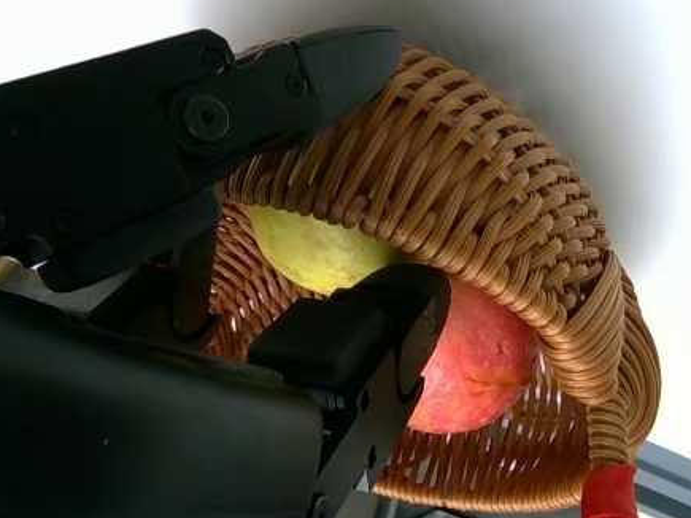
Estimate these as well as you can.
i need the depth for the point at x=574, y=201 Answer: Measured from the camera, the point at x=574, y=201 is 15.0 cm away.
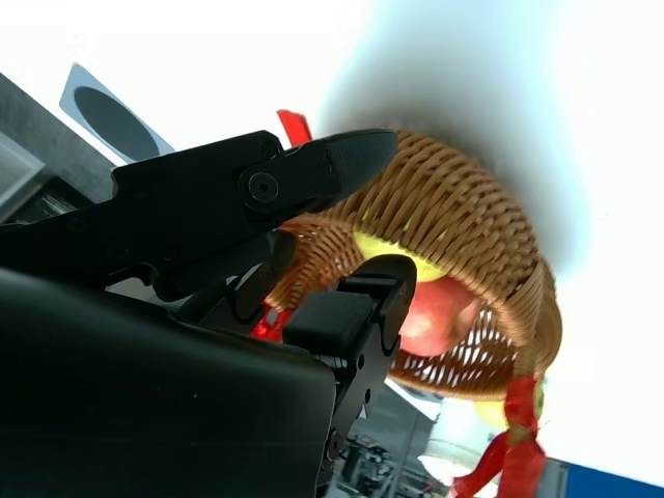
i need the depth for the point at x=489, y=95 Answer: Measured from the camera, the point at x=489, y=95 is 18.0 cm away.
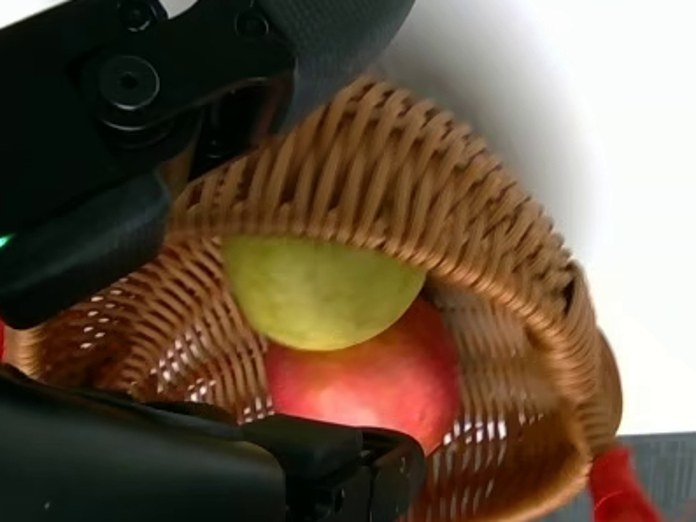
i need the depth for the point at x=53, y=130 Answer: Measured from the camera, the point at x=53, y=130 is 7.2 cm away.
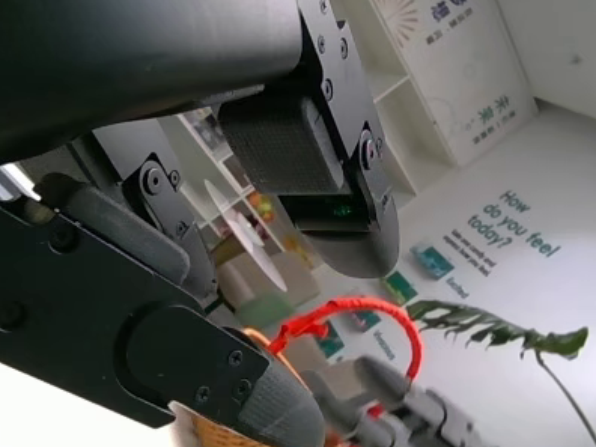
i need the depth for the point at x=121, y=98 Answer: Measured from the camera, the point at x=121, y=98 is 6.7 cm away.
